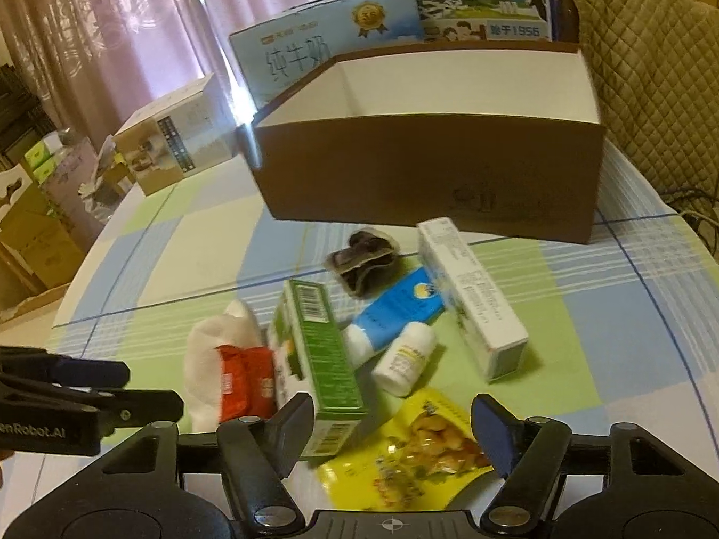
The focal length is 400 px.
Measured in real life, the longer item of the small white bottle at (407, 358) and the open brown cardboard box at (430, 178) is the open brown cardboard box.
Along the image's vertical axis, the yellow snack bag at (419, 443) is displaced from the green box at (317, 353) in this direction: down.
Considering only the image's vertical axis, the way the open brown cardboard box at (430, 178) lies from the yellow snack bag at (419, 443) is up.
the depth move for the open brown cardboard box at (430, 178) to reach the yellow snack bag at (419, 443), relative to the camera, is closer
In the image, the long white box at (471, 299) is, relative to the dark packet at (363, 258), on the right.
